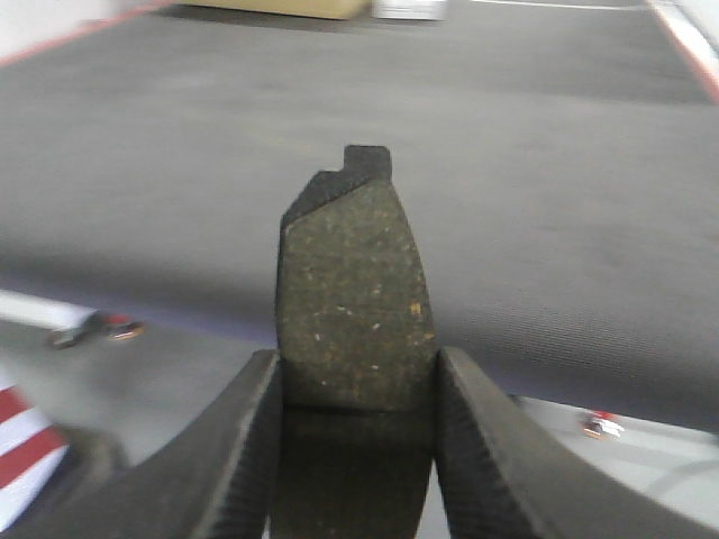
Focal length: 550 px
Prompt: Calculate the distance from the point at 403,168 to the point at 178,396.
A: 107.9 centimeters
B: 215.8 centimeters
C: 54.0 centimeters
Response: A

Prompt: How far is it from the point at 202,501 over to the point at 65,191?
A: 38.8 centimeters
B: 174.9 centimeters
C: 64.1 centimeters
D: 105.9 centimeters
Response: C

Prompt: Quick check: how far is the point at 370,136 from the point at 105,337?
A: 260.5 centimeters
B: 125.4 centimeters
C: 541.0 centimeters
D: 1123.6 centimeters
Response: B

